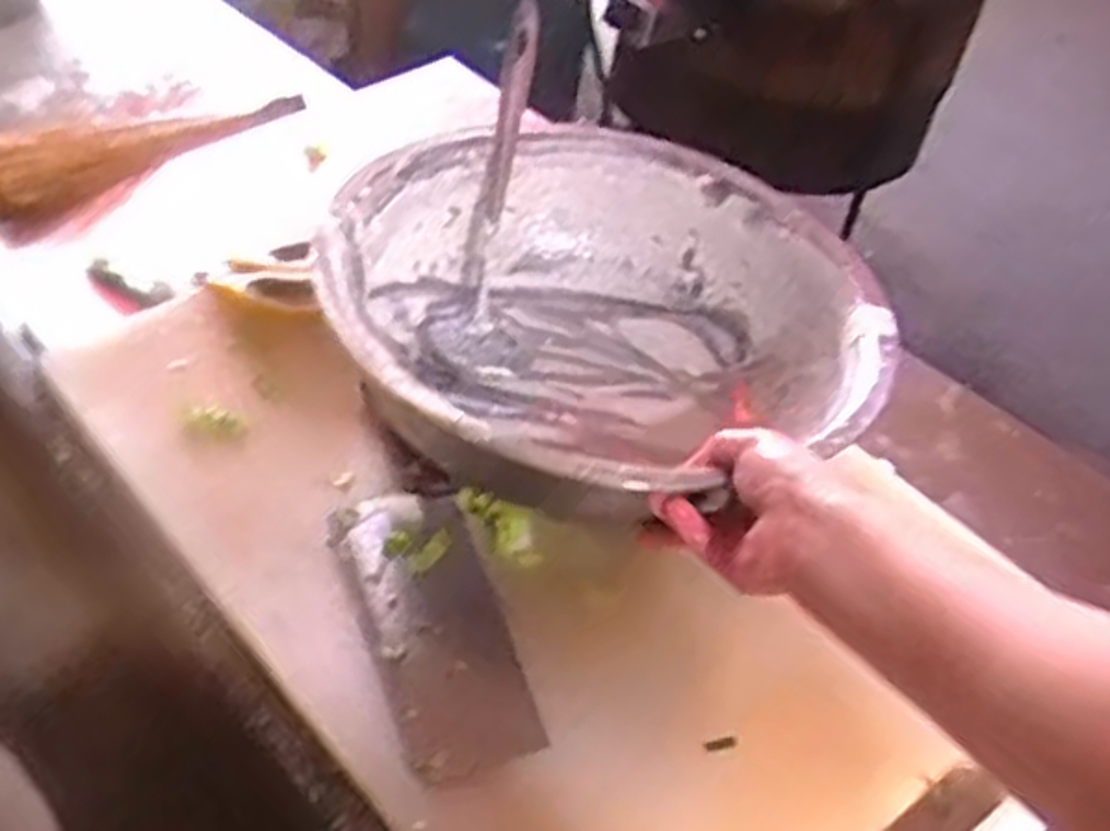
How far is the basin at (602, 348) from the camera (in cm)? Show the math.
Edge pixels: (321, 315), (894, 315)
Actual span ~ 35.9 cm
Apparent span = 894 - 321 = 573 px
Focal length ~ 1180 px
Distance from the camera = focal length * actual span / apparent span = 1180 * 35.9 / 573 = 73.9 cm
